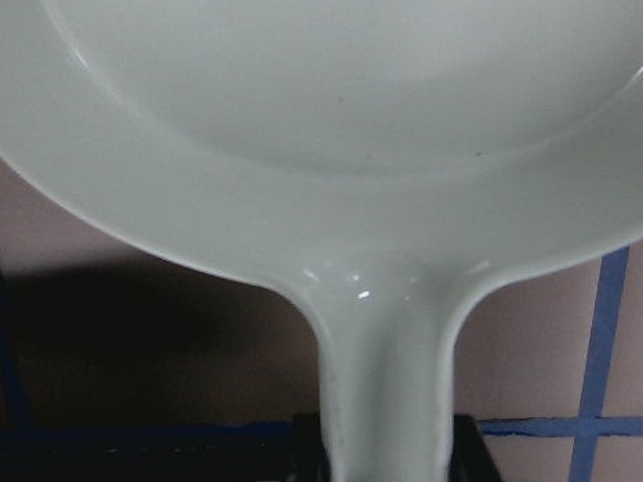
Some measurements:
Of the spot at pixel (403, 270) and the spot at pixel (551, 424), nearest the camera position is the spot at pixel (403, 270).
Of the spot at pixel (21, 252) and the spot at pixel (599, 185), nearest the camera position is the spot at pixel (599, 185).
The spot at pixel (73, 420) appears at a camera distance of 27.3 cm.
